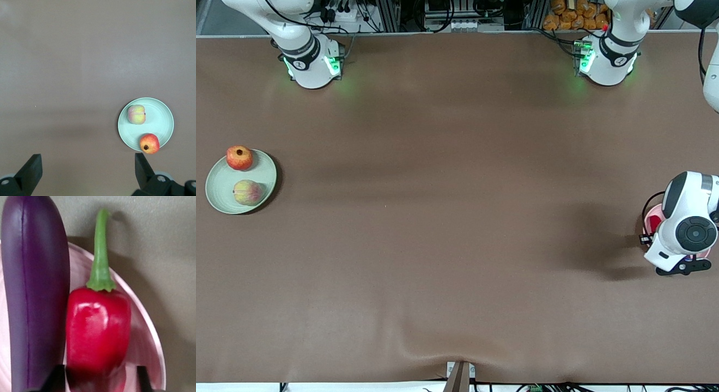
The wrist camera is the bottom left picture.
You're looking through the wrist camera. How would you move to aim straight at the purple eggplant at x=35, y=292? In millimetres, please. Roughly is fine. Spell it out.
Left thirty-three millimetres, up seventy millimetres.
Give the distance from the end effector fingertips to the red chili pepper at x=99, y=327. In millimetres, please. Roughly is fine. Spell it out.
Fifty-nine millimetres.
